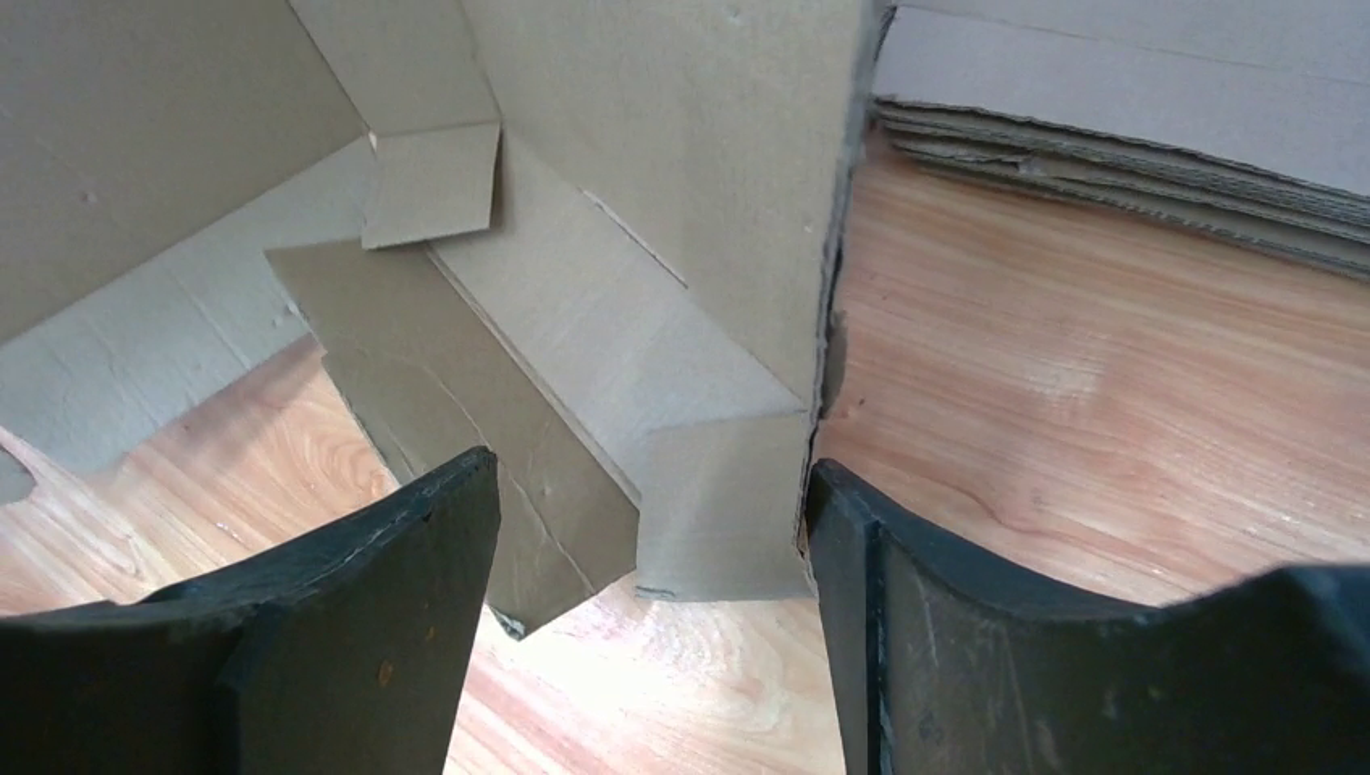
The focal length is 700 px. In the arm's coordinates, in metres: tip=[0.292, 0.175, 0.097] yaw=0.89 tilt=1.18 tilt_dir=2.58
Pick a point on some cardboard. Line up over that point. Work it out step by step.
Cardboard: at (1063, 97)
Going straight down, the gripper lands at: (728, 502)
Error right in the image ≈ 0.104 m
Error up in the image ≈ 0.104 m
Image right, in the arm's axes = (cos(yaw), sin(yaw)) = (cos(0.89), sin(0.89)) = (0.629, 0.777)
Image up, in the arm's axes = (-sin(yaw), cos(yaw)) = (-0.777, 0.629)
Move = error right · image right + error up · image up = 0.104 · (0.629, 0.777) + 0.104 · (-0.777, 0.629) = (-0.015, 0.146) m
New position = tip + move = (0.292, 0.175) + (-0.015, 0.146) = (0.277, 0.321) m
Distance to move = √((-0.015)² + 0.146²) = 0.147 m
Lined up already (within 0.02 m)? 0.147 ≥ 0.02, so no
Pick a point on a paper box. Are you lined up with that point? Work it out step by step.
Paper box: at (530, 181)
Going straight down, the gripper lands at: (728, 502)
Error right in the image ≈ -0.078 m
Error up in the image ≈ 0.130 m
Image right, in the arm's axes = (cos(yaw), sin(yaw)) = (cos(0.89), sin(0.89)) = (0.629, 0.777)
Image up, in the arm's axes = (-sin(yaw), cos(yaw)) = (-0.777, 0.629)
Move = error right · image right + error up · image up = -0.078 · (0.629, 0.777) + 0.130 · (-0.777, 0.629) = (-0.150, 0.021) m
New position = tip + move = (0.292, 0.175) + (-0.150, 0.021) = (0.142, 0.196) m
Distance to move = √((-0.150)² + 0.021²) = 0.151 m
Lined up (within 0.02 m)? 0.151 ≥ 0.02, so no
